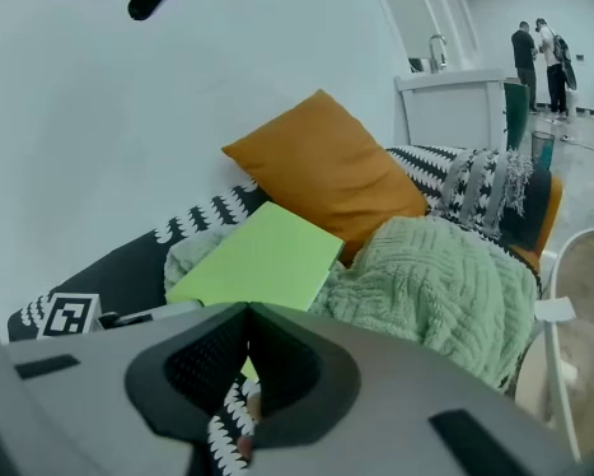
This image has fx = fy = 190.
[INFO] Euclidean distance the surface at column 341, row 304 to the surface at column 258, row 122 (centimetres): 50.0
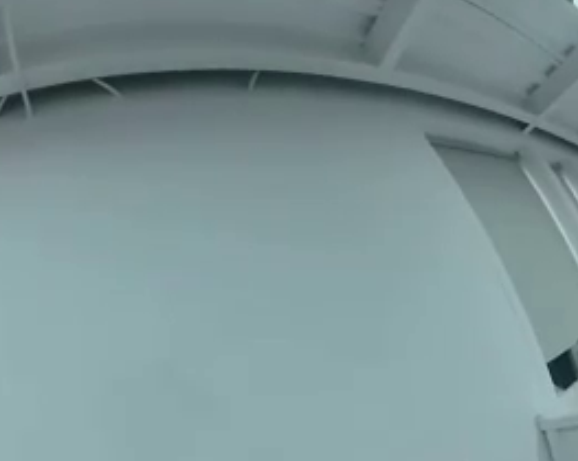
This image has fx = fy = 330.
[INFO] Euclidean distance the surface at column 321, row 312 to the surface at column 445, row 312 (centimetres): 54.7
